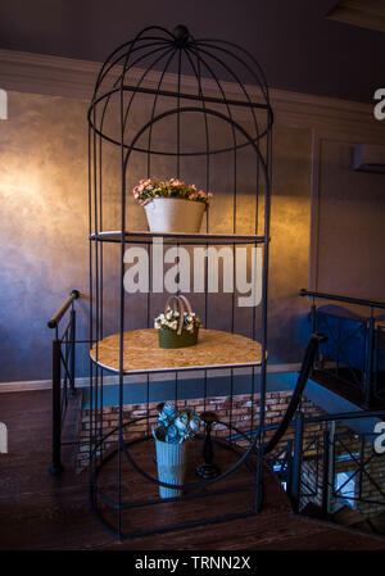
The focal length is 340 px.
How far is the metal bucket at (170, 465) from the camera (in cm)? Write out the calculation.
Opposite edges: (170, 442), (173, 498)
True size ≈ 25.0 cm
Apparent size = √((173 − 170)² + (498 − 442)²) = 56 px
Distance from the camera = focal length × true size ÷ apparent size = 340 × 25.0 ÷ 56 = 151.8 cm
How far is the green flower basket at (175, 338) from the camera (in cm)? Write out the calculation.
Opposite edges: (158, 339), (198, 338)
True size ≈ 18.9 cm
Apparent size = √((198 − 158)² + (339 − 338)²) = 40 px
Distance from the camera = focal length × true size ÷ apparent size = 340 × 18.9 ÷ 40 = 160.6 cm
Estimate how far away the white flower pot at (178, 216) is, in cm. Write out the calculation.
Opposite edges: (143, 208), (206, 210)
True size ≈ 26.3 cm
Apparent size = √((206 − 143)² + (210 − 208)²) = 63 px
Distance from the camera = focal length × true size ÷ apparent size = 340 × 26.3 ÷ 63 = 141.9 cm
